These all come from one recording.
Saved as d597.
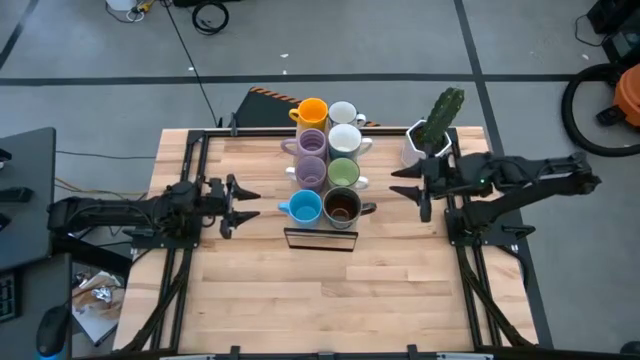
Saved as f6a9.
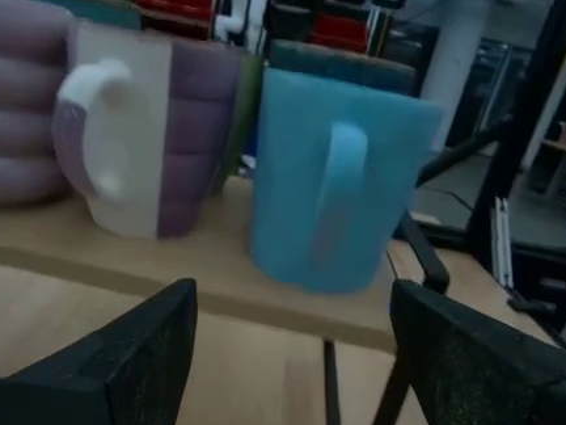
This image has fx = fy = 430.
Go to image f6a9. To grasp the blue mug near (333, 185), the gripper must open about 8 cm.
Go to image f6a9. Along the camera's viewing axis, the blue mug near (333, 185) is 16 cm out.
